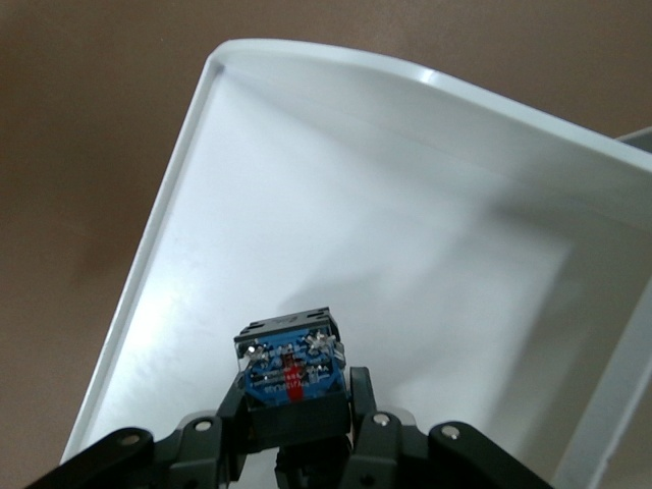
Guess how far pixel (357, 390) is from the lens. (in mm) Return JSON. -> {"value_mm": 139}
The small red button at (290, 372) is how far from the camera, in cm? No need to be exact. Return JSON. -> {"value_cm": 14}
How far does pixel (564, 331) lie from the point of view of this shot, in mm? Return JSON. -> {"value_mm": 207}
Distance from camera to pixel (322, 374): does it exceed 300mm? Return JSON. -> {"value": false}
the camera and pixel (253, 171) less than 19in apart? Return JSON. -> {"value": true}
